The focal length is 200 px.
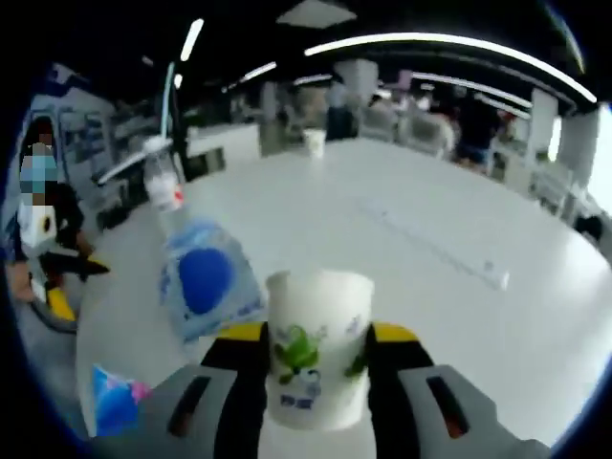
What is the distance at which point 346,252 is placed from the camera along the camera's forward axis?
0.267 m

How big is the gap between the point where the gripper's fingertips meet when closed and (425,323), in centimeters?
11.6

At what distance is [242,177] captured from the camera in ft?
1.721

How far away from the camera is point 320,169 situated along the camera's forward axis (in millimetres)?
537

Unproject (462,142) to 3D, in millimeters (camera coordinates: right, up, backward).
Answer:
(1658, 1030, -1672)

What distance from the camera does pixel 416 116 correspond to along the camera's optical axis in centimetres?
185.4

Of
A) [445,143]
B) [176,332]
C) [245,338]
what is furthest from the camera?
[445,143]

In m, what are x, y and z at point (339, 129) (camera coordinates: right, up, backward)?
(0.433, 1.825, -3.226)

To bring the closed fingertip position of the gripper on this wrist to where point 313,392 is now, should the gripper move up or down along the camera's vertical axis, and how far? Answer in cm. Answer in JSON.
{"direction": "down", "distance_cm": 2.2}

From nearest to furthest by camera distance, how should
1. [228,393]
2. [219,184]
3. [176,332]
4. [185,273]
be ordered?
[228,393], [176,332], [185,273], [219,184]

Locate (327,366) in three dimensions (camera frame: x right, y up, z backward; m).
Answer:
(0.006, -0.061, -0.078)

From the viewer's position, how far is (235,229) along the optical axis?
32.4 centimetres

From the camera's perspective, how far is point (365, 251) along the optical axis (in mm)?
268

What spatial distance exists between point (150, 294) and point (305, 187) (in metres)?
0.365

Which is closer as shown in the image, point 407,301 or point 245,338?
point 245,338

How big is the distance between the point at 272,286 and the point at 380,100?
2.917 m

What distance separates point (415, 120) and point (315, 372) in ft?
8.392

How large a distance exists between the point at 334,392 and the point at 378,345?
3.3 centimetres

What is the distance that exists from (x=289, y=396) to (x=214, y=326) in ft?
0.417

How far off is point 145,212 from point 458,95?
3454mm

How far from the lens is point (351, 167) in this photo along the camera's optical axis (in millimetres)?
545

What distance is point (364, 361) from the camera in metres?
0.088

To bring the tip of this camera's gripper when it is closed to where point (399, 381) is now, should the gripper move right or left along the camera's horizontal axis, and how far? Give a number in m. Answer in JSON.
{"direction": "right", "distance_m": 0.018}

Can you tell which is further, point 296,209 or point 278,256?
point 296,209

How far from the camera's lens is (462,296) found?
18.8 cm

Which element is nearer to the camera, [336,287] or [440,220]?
[336,287]

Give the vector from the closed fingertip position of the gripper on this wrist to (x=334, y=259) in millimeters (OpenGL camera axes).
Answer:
(13, 21, -131)
